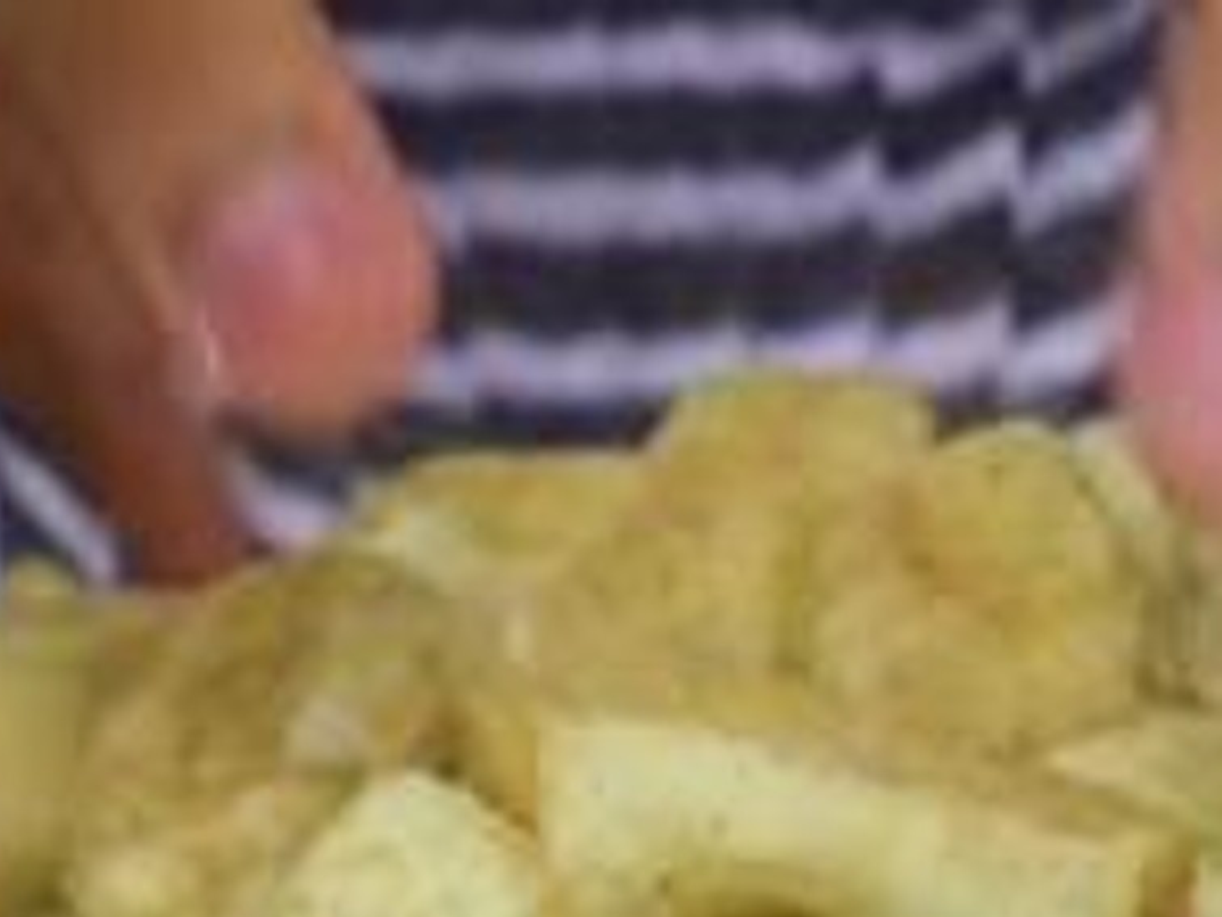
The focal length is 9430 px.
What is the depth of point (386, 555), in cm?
85.2
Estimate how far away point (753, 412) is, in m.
0.856
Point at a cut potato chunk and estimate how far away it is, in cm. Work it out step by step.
Position in the image: (844, 855)
Edges: (541, 801), (1166, 904)
Apparent span = √((1166 - 541)² + (904 - 801)²) = 633 px
True span ≈ 5.2 cm
Depth = focal length · true span / apparent span = 9430 · 5.2 / 633 = 77.5 cm
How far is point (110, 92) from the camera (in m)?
0.859
